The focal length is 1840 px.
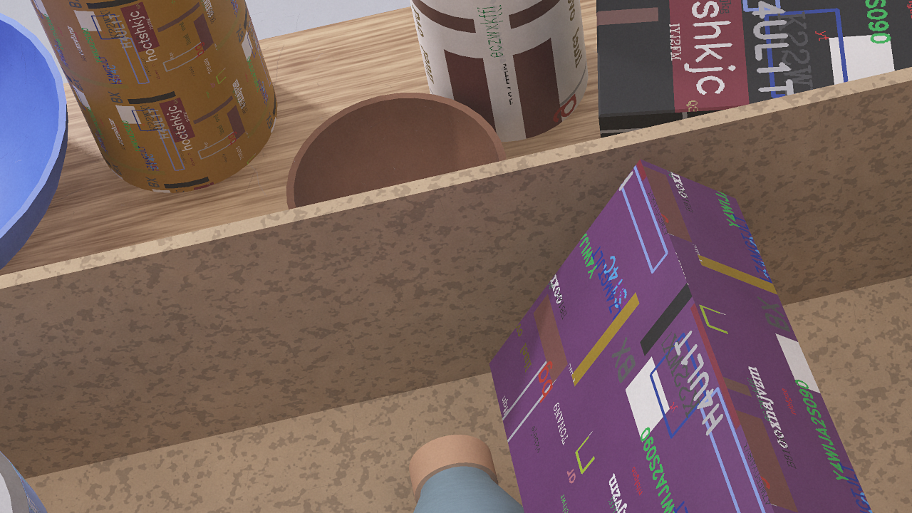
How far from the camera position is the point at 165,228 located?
766 millimetres

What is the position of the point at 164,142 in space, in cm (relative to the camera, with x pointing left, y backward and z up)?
(11.8, -74.2, 4.6)

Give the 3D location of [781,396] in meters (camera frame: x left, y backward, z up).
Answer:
(-0.090, -0.510, -0.039)

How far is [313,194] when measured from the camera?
0.74m

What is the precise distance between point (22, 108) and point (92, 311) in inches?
7.57

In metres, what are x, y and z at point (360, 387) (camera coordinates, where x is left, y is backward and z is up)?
(0.036, -0.692, -0.049)

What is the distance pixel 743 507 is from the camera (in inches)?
18.65

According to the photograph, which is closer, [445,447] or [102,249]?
[445,447]

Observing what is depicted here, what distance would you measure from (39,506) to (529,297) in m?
0.19

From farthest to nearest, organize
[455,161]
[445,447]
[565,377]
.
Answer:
[455,161]
[445,447]
[565,377]

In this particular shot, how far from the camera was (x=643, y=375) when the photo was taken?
537 mm

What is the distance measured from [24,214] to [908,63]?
0.34 meters

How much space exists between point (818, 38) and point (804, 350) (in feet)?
0.39

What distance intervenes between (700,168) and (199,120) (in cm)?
21.9

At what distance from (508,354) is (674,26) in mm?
141

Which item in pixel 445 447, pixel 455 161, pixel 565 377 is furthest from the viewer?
pixel 455 161

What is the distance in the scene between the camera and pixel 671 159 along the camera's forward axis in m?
0.62

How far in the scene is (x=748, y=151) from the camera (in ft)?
2.04

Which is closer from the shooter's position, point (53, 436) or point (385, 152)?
point (53, 436)

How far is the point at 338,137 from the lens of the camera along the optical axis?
748mm

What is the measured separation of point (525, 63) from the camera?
72.4cm

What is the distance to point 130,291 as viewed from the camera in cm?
62.0
